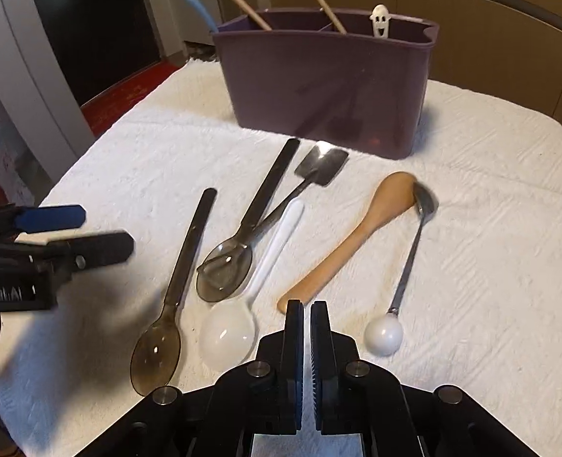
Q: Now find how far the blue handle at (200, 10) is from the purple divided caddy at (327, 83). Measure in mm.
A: approx. 130 mm
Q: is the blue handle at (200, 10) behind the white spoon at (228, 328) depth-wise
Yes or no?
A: yes
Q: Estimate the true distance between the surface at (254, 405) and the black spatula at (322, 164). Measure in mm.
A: approx. 207 mm
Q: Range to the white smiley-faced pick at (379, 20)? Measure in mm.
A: approx. 213 mm
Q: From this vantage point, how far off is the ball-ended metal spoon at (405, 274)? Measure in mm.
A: approx. 179 mm
